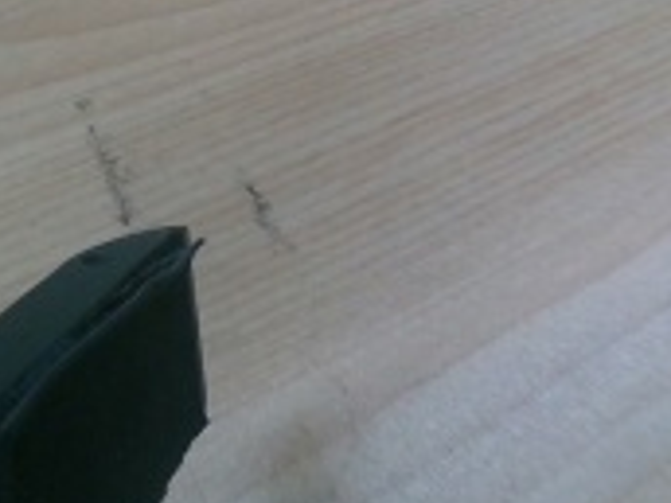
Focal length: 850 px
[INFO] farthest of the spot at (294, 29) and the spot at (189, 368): the spot at (294, 29)
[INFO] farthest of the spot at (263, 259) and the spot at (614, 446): the spot at (263, 259)
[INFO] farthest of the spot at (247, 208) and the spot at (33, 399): the spot at (247, 208)
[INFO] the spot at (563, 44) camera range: 157 mm
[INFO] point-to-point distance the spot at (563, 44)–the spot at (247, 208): 67 mm
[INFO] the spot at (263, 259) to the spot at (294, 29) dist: 50 mm
